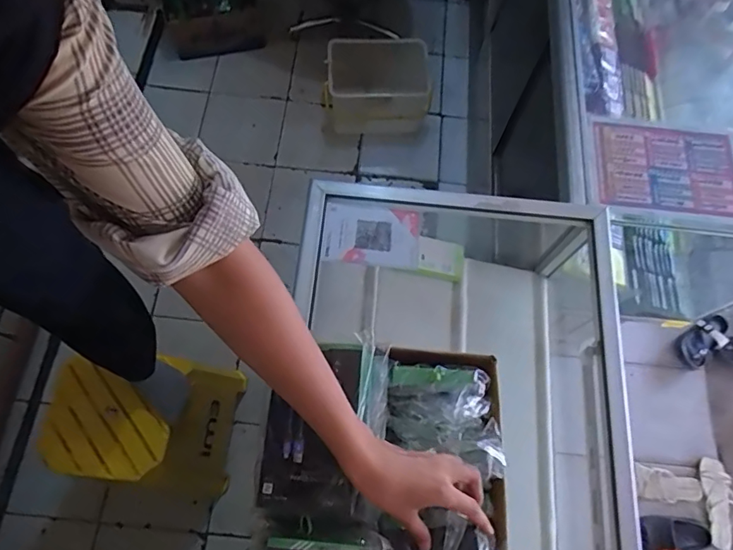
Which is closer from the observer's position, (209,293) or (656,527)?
(209,293)

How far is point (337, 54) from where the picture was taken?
5.478ft

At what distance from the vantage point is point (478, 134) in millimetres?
1795

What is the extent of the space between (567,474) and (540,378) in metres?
0.59

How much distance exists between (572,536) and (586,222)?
968mm

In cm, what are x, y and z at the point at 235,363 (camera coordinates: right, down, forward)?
(-42.3, 28.6, 160.5)

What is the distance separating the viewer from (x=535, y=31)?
156.3 cm

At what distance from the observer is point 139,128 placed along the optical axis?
0.898ft

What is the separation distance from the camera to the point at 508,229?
3.293 feet

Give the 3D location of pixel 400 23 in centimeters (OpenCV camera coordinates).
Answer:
(12.5, -92.9, 184.1)

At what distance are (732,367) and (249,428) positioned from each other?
153.0 centimetres

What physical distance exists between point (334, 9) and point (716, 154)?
145.1cm

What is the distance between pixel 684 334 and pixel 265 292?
5.303 ft

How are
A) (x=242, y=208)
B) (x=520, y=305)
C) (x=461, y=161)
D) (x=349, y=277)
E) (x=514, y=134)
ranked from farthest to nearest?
(x=461, y=161), (x=514, y=134), (x=520, y=305), (x=349, y=277), (x=242, y=208)

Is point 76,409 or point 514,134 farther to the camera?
point 514,134

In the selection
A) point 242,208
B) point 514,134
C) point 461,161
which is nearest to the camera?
point 242,208

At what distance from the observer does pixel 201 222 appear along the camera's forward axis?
30.4 cm

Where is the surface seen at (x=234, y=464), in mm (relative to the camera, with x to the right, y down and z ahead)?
(-381, 548, 1441)

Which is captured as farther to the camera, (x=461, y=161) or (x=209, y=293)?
(x=461, y=161)

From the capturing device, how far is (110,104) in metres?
0.26

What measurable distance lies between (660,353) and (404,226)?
3.862 ft

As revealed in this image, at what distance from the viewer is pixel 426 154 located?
179.9cm

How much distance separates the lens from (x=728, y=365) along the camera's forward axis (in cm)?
159.4
